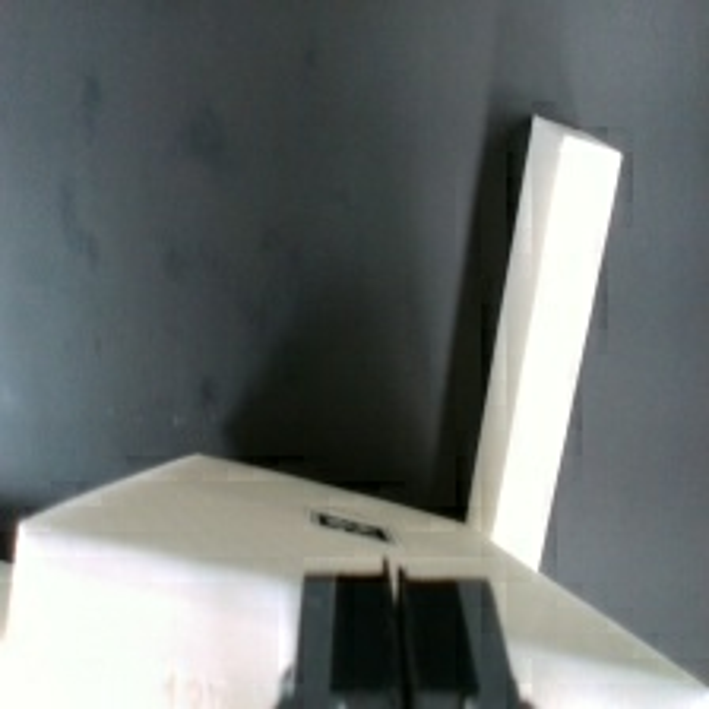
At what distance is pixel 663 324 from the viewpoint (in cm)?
21.5

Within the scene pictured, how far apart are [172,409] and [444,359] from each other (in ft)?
0.386

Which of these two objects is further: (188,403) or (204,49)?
(188,403)

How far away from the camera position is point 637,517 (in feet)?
0.765

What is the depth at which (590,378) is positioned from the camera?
0.717ft

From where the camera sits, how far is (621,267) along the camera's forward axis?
0.686 feet

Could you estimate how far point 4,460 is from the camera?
0.218 m

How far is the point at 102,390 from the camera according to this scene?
213mm

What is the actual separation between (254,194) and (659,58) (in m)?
0.159

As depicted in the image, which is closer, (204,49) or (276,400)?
(204,49)

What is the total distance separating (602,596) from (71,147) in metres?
0.258

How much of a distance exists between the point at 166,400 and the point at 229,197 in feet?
0.191

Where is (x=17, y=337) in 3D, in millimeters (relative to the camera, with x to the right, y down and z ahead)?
(-142, -3, 207)

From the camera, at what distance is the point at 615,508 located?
23.2 centimetres

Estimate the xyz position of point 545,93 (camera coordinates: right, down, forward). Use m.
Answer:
(0.072, -0.055, 0.193)

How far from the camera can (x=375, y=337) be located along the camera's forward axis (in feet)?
0.694

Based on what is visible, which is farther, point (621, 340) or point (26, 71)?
point (621, 340)

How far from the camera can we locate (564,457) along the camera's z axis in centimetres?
22.6

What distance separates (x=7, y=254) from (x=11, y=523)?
0.235 feet

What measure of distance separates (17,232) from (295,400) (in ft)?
0.381

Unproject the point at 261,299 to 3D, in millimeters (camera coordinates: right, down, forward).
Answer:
(-41, -12, 207)
